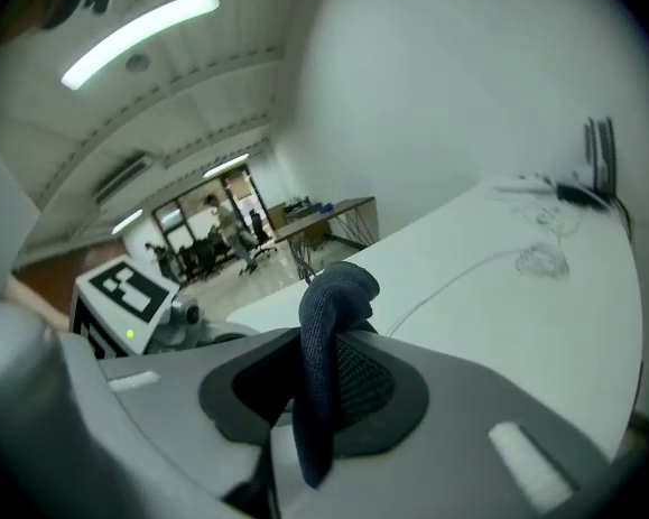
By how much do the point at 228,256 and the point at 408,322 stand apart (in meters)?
4.616

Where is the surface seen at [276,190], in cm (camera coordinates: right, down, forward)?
(-129.2, -185.2, 420.8)

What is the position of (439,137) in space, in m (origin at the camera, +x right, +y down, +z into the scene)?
(0.602, -0.617, 0.649)

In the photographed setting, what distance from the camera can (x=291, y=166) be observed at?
2927 millimetres

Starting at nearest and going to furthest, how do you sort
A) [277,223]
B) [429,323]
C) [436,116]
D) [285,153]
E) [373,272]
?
[429,323] → [373,272] → [436,116] → [285,153] → [277,223]

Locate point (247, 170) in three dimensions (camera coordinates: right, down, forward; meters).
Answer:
(-1.985, -2.248, 3.767)

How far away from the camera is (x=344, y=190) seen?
5.907 feet

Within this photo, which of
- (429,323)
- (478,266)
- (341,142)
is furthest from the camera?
(341,142)

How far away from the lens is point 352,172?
149.8 cm

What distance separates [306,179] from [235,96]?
5.756ft

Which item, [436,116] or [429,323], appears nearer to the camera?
[429,323]

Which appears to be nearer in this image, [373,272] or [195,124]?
[373,272]

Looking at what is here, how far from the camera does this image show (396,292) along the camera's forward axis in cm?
30.3

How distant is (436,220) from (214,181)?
15.588 feet

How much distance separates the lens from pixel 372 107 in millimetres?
869

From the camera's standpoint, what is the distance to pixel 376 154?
1121 mm

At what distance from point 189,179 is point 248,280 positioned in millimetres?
3125

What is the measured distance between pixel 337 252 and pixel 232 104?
9.526ft

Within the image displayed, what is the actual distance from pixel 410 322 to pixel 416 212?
1.093 meters

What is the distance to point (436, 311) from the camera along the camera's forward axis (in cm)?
23.0

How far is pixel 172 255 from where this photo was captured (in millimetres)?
3545

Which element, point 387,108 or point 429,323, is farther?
point 387,108

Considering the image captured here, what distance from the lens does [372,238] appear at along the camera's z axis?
178.3 cm
